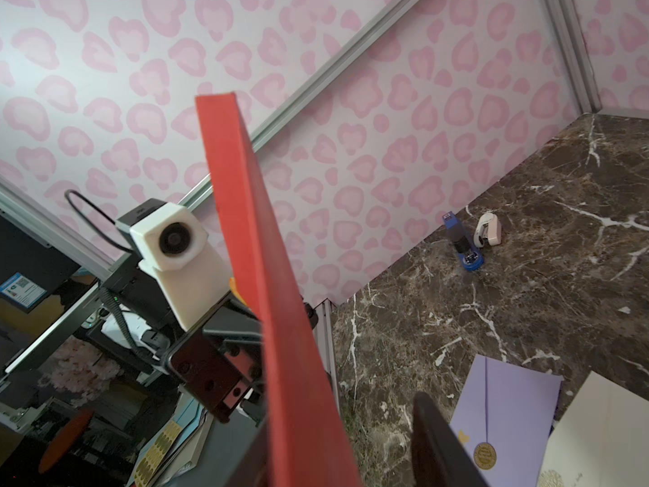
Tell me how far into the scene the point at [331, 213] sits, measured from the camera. 28.1 inches.
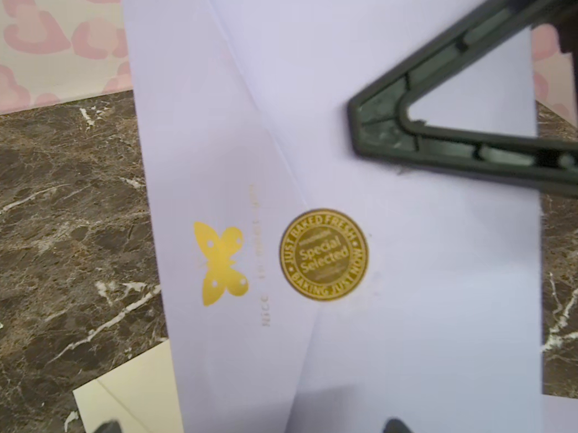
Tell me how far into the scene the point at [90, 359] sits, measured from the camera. 10.8 inches.
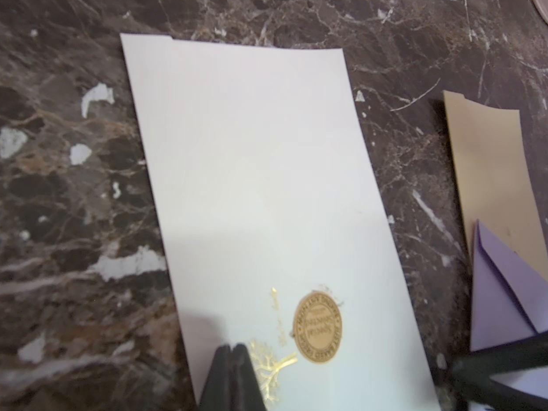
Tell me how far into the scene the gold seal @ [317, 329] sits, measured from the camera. 4.8 inches.
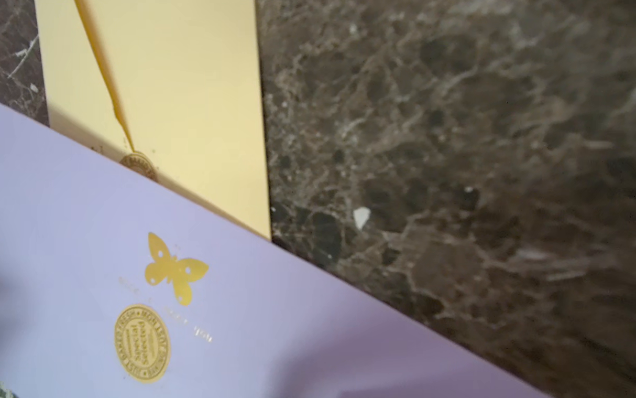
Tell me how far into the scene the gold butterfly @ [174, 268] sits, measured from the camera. 4.4 inches.
